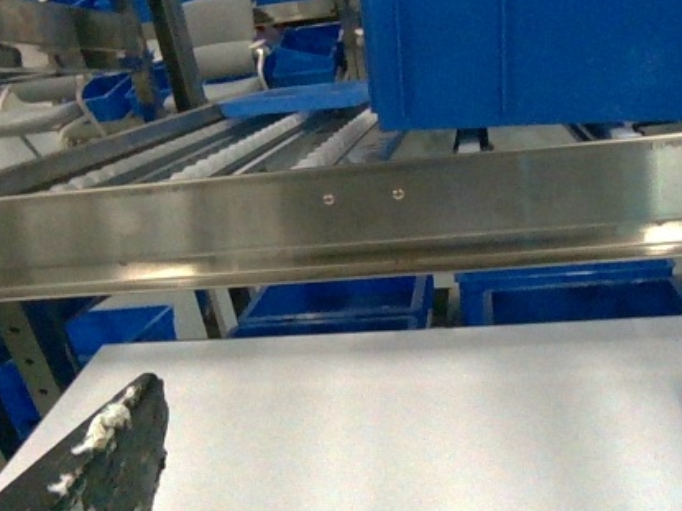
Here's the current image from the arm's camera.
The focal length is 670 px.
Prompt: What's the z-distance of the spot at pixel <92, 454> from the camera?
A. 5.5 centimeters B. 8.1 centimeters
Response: B

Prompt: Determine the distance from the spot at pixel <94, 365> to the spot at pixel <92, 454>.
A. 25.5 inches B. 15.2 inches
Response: A

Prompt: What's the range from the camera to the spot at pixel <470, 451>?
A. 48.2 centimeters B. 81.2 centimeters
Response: A

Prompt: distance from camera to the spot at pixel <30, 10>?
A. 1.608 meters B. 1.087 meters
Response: B

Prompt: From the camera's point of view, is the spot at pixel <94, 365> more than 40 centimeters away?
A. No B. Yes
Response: B

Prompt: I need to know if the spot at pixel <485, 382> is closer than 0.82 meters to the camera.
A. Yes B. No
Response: A

